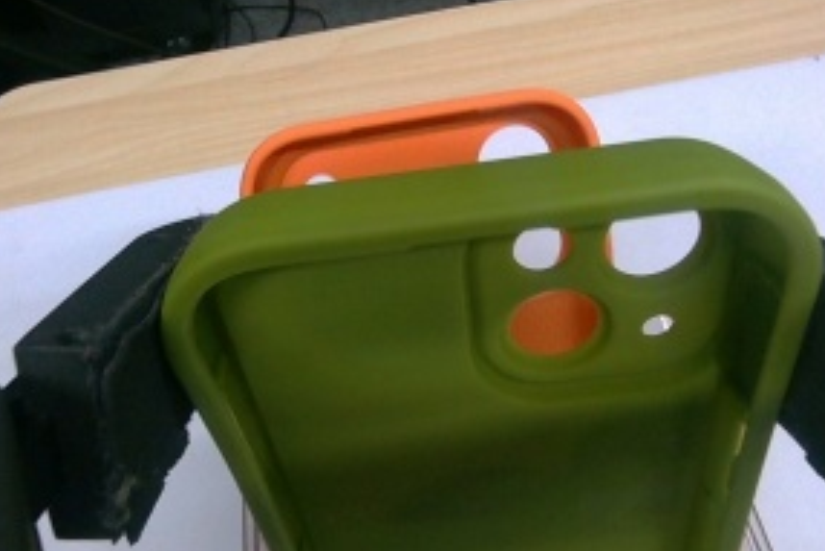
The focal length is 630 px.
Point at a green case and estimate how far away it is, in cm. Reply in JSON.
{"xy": [425, 437], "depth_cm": 9.0}
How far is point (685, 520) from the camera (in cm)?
10.1
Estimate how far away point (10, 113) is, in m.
0.324
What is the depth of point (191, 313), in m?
0.070
